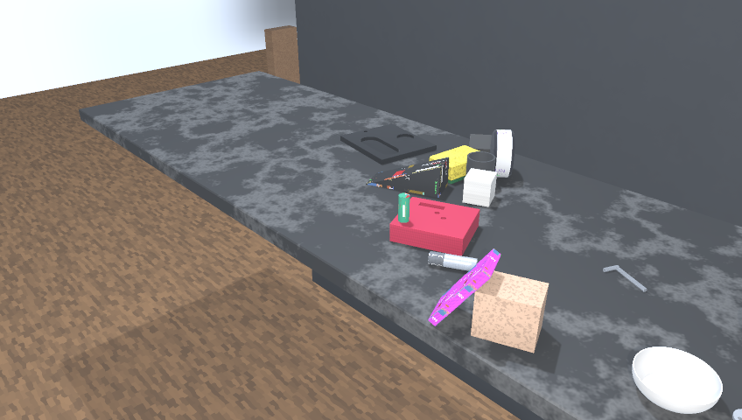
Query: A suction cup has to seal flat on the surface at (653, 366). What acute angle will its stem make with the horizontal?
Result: 46 degrees.
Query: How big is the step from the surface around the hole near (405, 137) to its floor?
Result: 0.6 centimetres.
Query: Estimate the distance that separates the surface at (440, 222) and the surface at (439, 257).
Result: 7.4 centimetres.
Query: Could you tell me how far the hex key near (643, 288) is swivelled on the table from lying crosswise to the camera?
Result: 72 degrees.
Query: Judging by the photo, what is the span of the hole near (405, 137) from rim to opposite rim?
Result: 3.8 centimetres.
